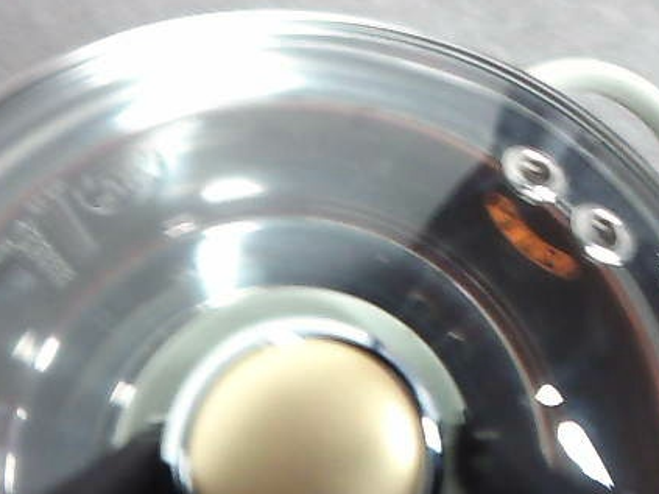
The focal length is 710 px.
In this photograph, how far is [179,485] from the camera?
11.8cm

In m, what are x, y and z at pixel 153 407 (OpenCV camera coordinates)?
(-0.035, 0.032, 0.137)

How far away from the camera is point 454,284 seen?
21.6 centimetres

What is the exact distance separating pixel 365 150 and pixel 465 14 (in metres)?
0.20

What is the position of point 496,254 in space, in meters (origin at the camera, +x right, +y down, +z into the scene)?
(0.049, 0.002, 0.211)

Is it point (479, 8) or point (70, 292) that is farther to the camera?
point (479, 8)

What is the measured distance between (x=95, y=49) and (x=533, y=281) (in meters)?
0.14

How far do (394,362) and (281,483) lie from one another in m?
0.03

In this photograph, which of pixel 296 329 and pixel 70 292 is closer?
pixel 296 329

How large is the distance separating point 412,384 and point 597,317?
0.10 m

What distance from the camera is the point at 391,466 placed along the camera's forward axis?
0.12 m

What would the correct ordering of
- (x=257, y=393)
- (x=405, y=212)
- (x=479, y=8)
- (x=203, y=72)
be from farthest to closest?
1. (x=479, y=8)
2. (x=405, y=212)
3. (x=203, y=72)
4. (x=257, y=393)

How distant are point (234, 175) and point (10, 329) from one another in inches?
2.98

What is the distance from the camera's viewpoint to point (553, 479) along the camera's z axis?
10.1 cm

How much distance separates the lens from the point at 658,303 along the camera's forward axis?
193mm

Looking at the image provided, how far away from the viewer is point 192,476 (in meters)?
0.12

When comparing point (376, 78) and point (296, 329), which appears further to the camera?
point (376, 78)

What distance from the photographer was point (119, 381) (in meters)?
0.20

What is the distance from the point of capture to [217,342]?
125 mm

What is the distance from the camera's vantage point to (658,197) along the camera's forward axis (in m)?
0.20

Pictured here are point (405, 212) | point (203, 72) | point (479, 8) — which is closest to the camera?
point (203, 72)

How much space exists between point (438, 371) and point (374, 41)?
0.373 ft

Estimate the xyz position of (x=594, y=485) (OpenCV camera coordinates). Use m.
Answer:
(0.077, 0.069, 0.204)
